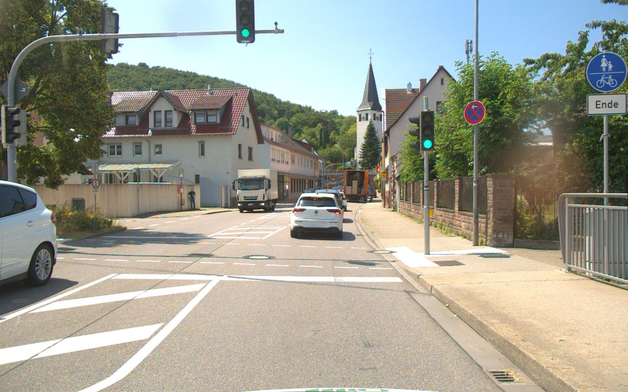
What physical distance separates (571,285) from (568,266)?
4.90ft

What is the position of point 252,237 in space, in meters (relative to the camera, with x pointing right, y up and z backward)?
(-2.16, -1.36, -16.98)

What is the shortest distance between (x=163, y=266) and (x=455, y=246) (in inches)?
292

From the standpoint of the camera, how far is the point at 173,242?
15189mm

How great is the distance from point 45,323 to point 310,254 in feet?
24.1

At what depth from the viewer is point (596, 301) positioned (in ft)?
21.9

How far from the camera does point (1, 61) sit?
53.2 ft

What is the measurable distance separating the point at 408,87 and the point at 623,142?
59.0m

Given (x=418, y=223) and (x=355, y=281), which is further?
(x=418, y=223)

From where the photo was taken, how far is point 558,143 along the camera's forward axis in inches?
558

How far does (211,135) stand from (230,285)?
44497mm

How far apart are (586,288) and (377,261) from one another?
4.82 meters

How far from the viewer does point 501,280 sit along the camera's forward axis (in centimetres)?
830

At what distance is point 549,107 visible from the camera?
13055mm

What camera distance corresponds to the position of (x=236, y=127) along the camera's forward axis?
2004 inches

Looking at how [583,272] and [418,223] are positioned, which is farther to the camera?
[418,223]

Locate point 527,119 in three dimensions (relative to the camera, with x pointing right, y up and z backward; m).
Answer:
(5.74, 1.93, -14.52)

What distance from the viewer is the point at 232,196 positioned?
169 feet

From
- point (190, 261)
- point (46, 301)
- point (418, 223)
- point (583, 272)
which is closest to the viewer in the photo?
point (46, 301)

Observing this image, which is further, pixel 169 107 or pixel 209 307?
pixel 169 107

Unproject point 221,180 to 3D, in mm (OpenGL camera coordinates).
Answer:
(-9520, 1168, -51374)

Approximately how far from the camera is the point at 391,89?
231 feet

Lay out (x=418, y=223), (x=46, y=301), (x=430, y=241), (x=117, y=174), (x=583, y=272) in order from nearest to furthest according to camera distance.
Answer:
(x=46, y=301) < (x=583, y=272) < (x=430, y=241) < (x=418, y=223) < (x=117, y=174)
